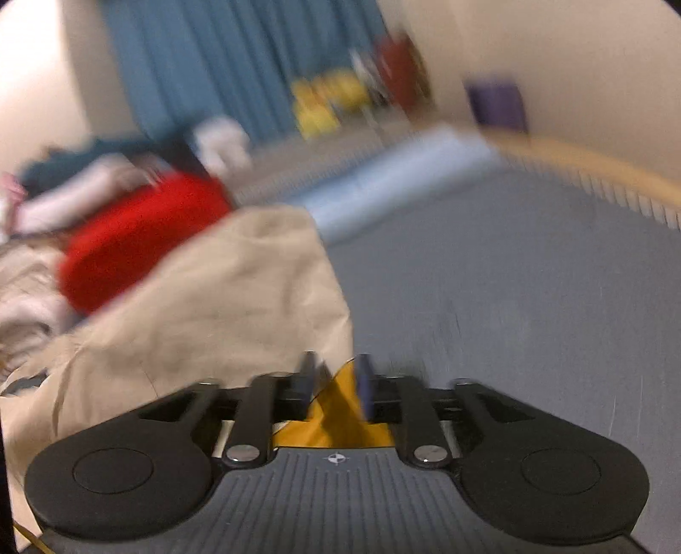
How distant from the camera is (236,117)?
1.687 m

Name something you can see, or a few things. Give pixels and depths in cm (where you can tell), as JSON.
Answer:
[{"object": "grey mat", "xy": [510, 277], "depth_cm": 39.2}, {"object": "large beige garment", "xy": [212, 307]}, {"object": "red cushion", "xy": [141, 238], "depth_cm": 73.2}]

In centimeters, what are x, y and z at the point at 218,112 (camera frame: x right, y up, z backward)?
(-74.1, 105.1, -164.4)

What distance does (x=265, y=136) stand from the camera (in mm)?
1773

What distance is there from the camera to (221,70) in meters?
1.526

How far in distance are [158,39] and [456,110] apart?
1810mm

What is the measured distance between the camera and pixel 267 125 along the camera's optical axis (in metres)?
1.749

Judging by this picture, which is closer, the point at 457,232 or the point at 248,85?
the point at 457,232

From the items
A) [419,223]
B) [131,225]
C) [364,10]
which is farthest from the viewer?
[364,10]

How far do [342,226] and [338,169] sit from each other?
1.675 ft

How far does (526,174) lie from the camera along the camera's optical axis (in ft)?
2.102

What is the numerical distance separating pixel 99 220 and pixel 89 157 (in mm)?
282

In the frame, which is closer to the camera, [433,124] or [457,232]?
[457,232]

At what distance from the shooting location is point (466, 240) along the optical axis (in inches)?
19.90

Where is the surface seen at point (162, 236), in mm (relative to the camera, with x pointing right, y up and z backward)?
(-473, 131, -754)

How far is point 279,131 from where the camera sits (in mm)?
1780

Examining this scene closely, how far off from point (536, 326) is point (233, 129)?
1362 mm

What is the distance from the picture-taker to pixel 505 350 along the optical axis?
304 mm
